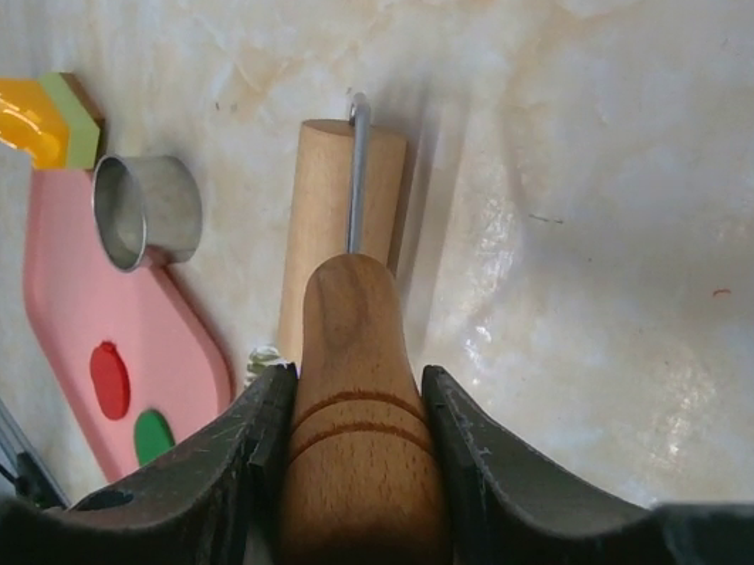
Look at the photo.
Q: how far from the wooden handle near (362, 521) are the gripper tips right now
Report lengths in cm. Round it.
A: Approximately 6 centimetres.
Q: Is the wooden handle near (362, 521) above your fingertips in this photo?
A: No.
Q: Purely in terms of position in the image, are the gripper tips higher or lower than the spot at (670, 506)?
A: Higher.
